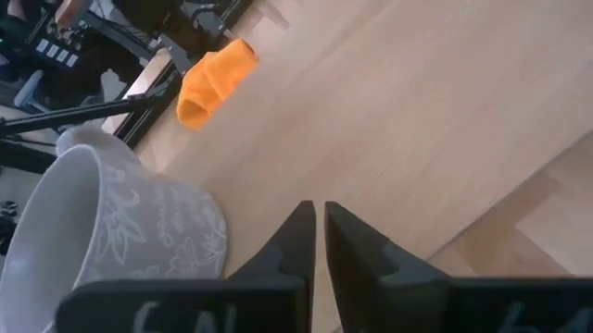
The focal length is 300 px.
Q1. The gripper needs to line up with the mug at (116, 223); what side-to-side move does that take?
A1. The lateral shift required before the jaws line up with the mug at (116, 223) is 9.9 centimeters left.

Q2. How far is it, along the gripper's heading, from the fingertips to the mug at (116, 223)?
A2. The remaining forward travel before the fingers are even with the mug at (116, 223) is 3.1 centimeters.

Q3. In the wrist-mounted camera's frame, is an up or a down shift needed to point at the mug at (116, 223)?
A3. For pointing at the mug at (116, 223), the required shift in the wrist image is down.

